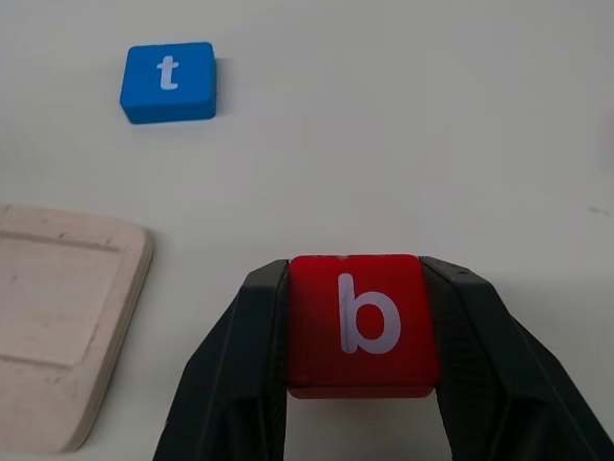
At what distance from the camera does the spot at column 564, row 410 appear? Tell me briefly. 5.8 cm, roughly.
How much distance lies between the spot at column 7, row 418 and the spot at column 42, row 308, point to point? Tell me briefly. Looks like 2.9 cm.
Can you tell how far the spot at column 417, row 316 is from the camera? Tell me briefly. 8.8 cm, roughly.
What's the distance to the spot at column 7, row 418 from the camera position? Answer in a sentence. I'd say 10.5 cm.
